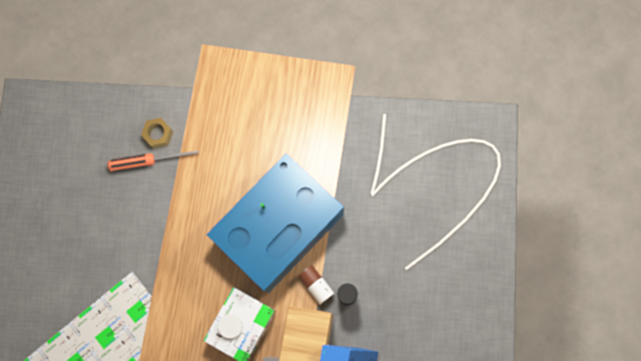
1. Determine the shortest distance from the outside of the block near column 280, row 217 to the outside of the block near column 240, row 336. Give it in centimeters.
1.6
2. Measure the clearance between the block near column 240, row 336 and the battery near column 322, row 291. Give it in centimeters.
5.4
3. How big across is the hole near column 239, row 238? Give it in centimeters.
3.0
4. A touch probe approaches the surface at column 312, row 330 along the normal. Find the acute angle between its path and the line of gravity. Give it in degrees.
0
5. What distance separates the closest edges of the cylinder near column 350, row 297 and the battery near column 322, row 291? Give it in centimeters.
0.5
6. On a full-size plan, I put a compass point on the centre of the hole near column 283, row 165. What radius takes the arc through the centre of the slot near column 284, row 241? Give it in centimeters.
10.4
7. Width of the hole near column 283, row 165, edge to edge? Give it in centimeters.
1.1
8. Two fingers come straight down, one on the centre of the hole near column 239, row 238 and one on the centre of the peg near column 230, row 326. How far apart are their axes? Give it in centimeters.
11.7
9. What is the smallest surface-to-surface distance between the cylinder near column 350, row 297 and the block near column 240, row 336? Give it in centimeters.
8.9
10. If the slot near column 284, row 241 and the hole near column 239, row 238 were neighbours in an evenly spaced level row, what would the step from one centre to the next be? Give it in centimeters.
6.1
